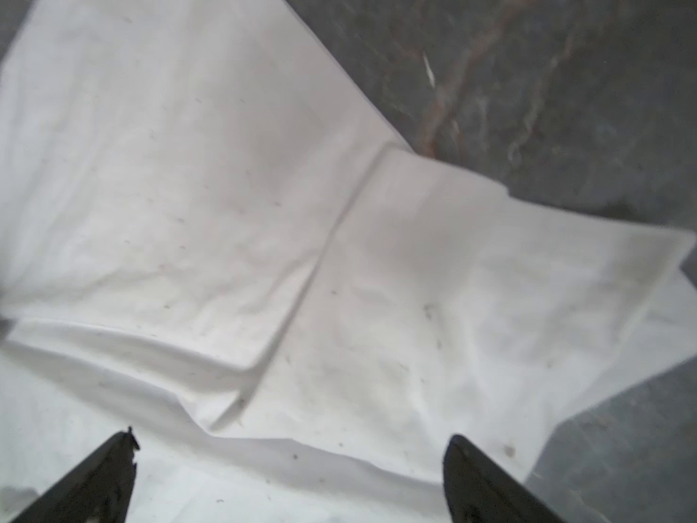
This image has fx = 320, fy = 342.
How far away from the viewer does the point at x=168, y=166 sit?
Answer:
~19.6 cm
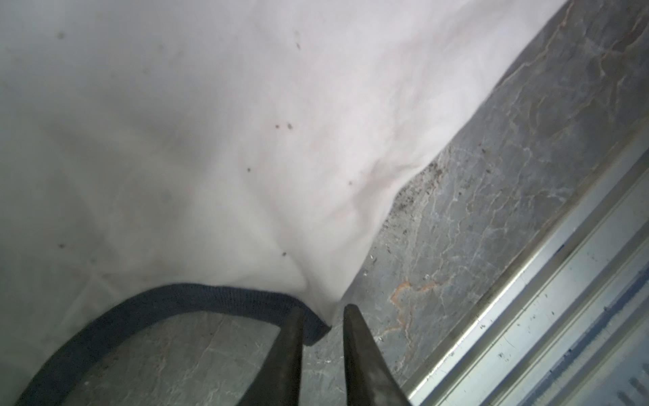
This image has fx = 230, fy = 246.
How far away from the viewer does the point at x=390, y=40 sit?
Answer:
~10.6 cm
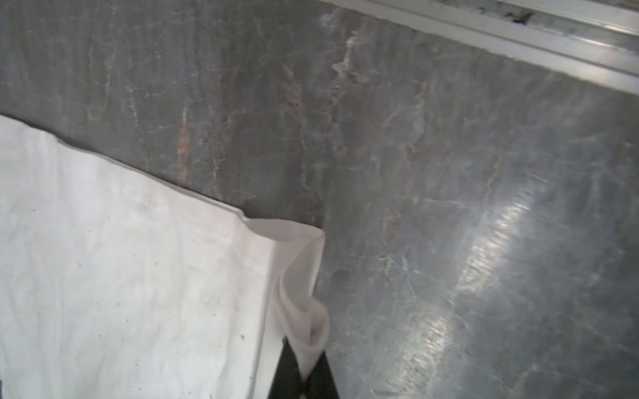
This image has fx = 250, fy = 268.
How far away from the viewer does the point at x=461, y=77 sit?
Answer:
~13.1 cm
